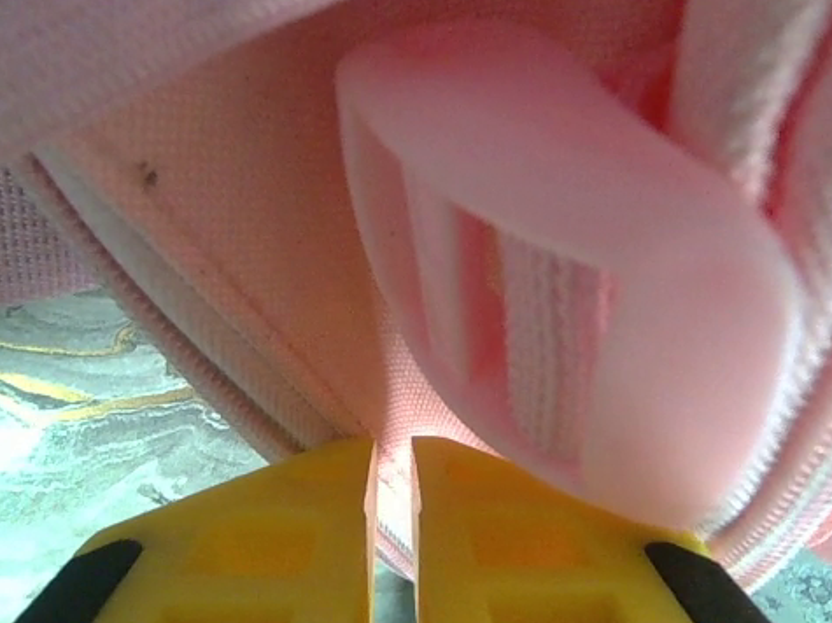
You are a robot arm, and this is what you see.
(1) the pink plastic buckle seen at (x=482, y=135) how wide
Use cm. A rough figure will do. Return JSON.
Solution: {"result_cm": 5}
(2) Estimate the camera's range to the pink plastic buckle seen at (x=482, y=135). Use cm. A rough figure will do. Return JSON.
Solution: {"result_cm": 6}
